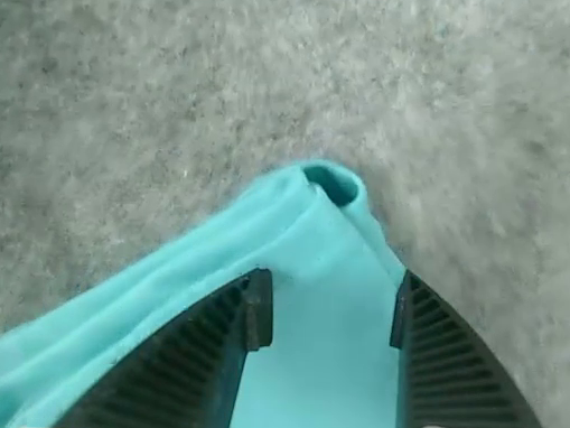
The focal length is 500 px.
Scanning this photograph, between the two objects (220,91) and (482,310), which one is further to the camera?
(482,310)

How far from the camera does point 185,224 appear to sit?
0.158 m

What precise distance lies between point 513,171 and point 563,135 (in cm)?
2.1

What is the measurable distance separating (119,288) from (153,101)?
0.055 meters

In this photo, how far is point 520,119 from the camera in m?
0.163

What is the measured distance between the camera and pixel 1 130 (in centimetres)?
14.8

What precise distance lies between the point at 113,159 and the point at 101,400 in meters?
0.084

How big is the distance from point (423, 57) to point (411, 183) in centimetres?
4.0

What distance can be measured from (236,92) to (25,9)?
2.41 inches

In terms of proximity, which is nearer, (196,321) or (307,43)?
(196,321)

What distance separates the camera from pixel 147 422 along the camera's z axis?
8.4cm

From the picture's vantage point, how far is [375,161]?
0.161m

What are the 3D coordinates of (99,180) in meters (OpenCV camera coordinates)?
(-0.055, -0.010, 0.153)

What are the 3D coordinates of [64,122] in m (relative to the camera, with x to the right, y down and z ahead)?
(-0.063, -0.026, 0.149)

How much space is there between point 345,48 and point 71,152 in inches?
3.43

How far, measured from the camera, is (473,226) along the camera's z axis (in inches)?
6.66

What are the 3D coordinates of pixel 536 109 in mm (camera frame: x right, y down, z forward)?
(83, -34, 163)

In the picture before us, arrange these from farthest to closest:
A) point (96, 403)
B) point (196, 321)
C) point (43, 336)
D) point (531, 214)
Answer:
point (531, 214)
point (43, 336)
point (196, 321)
point (96, 403)

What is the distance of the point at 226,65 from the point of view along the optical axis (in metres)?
0.150

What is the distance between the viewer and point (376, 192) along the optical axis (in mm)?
163

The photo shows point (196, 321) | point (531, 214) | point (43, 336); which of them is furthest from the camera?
point (531, 214)

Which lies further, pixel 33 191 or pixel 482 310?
pixel 482 310

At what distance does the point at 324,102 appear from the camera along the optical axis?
15.5cm
